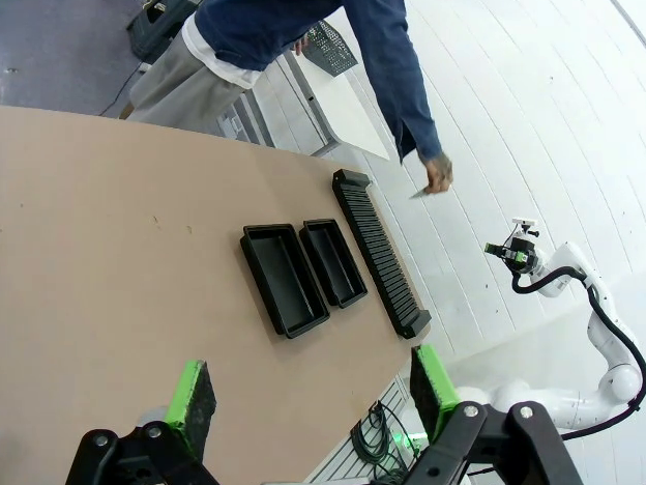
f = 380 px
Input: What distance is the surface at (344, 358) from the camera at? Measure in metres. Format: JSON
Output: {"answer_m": 0.69}
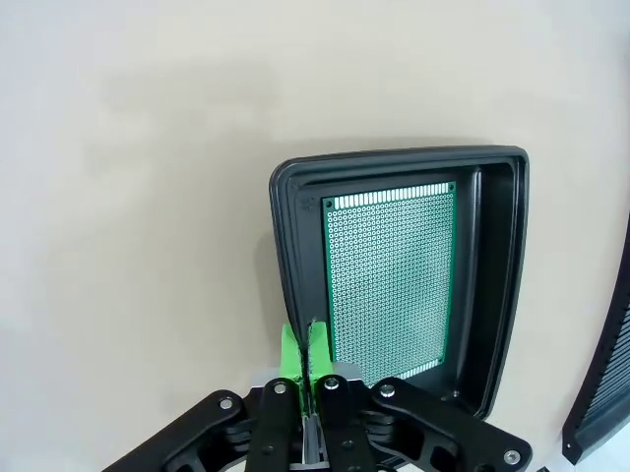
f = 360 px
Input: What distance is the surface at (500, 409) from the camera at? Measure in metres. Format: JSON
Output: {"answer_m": 0.25}
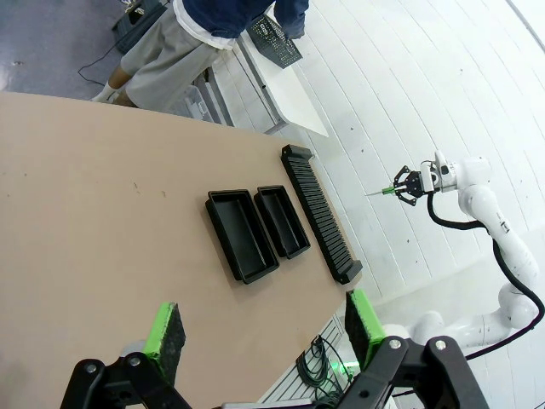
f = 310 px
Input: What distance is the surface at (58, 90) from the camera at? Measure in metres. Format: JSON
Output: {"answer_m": 1.29}
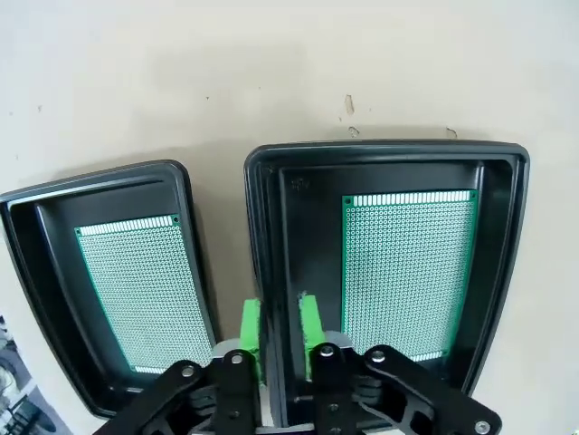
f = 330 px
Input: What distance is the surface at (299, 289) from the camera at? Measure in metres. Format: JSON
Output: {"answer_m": 0.18}
